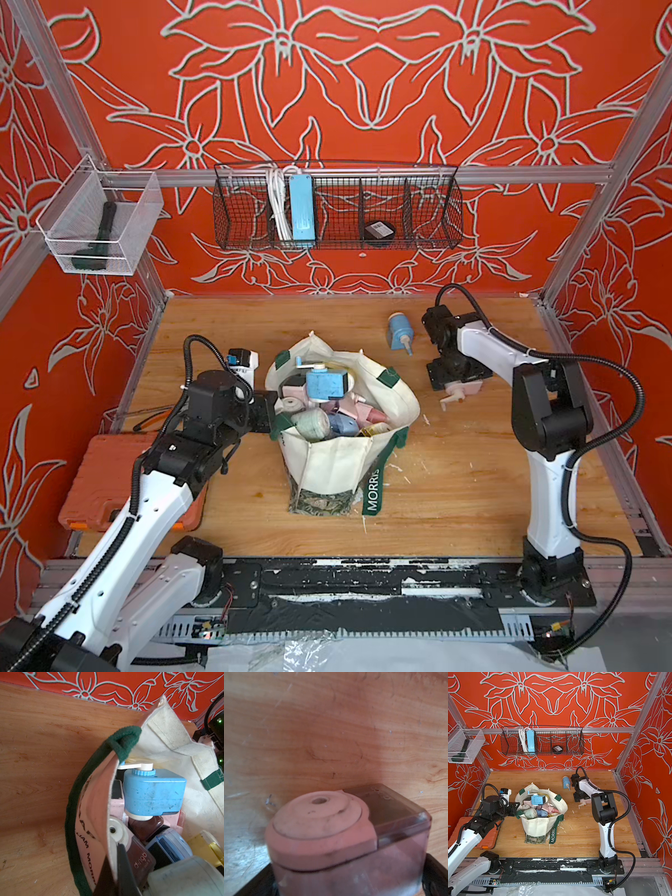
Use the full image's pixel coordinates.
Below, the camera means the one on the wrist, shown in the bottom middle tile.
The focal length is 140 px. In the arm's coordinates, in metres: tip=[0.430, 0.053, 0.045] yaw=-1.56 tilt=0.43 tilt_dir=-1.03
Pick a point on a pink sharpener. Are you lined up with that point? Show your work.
Pink sharpener: pixel (331, 829)
Going straight down, the gripper lands at: (355, 862)
Offset right in the picture ~ -0.020 m
Offset up in the picture ~ 0.038 m
Picture right, in the arm's axes = (cos(yaw), sin(yaw)) = (cos(-1.56), sin(-1.56)) = (0.011, -1.000)
Picture up, in the arm's axes = (-sin(yaw), cos(yaw)) = (1.000, 0.011)
Move = offset right * picture right + offset up * picture up = -0.020 * (0.011, -1.000) + 0.038 * (1.000, 0.011) = (0.038, 0.020) m
New position = tip + move = (0.430, 0.053) + (0.038, 0.020) = (0.468, 0.073) m
Length of the move = sqrt(0.038**2 + 0.020**2) = 0.043 m
Lined up (within 0.02 m)? 0.043 >= 0.02, so no
